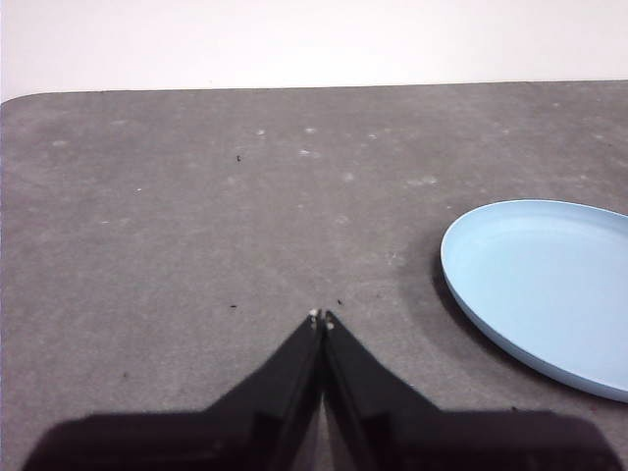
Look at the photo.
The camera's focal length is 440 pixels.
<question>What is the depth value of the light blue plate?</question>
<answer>About 329 mm.</answer>
